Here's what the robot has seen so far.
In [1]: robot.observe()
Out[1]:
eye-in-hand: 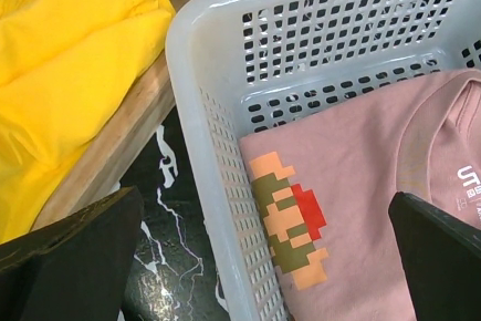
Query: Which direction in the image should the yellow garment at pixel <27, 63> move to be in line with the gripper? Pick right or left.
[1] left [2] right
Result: 2
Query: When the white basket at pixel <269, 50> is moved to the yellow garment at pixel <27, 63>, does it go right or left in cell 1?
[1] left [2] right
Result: 1
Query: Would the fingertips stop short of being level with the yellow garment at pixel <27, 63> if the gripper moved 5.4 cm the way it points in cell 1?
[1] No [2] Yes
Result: 2
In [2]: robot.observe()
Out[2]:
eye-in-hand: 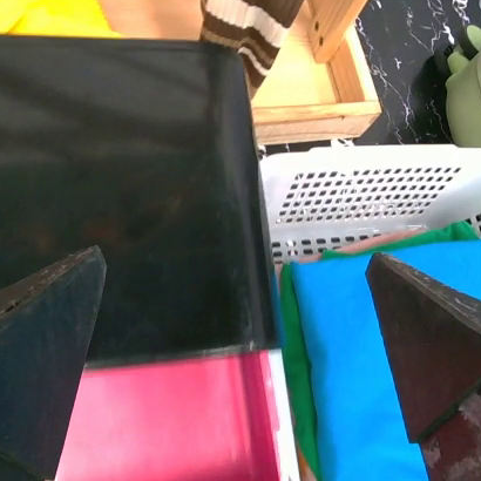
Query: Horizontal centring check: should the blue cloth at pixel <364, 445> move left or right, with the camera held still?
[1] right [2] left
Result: 2
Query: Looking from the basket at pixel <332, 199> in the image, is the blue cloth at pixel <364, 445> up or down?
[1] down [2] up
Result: 1
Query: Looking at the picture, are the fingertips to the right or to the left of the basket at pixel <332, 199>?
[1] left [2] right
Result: 1
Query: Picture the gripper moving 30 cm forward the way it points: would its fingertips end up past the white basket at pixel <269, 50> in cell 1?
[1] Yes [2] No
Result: 1
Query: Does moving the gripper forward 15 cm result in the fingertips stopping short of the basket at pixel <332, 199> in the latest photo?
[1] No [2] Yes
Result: 2
